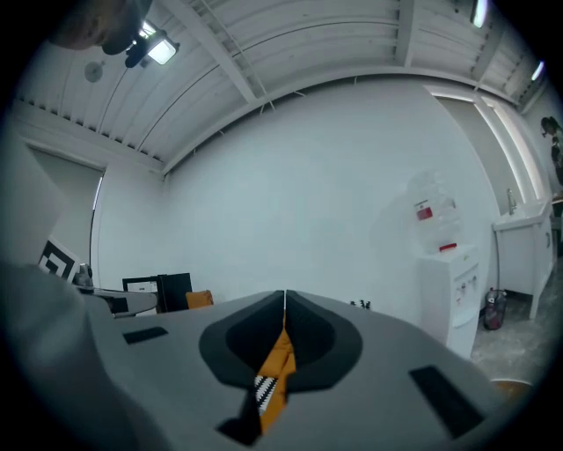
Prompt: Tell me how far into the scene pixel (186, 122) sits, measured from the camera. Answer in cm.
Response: 122.8 centimeters

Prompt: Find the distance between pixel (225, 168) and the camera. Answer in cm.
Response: 131.4 centimeters

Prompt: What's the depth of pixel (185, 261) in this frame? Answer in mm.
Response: 1395 millimeters

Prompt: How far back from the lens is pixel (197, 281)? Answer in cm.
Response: 128.0 centimeters

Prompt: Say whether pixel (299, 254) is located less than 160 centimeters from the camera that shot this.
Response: Yes

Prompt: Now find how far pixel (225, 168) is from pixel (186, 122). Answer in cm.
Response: 94.5 centimeters

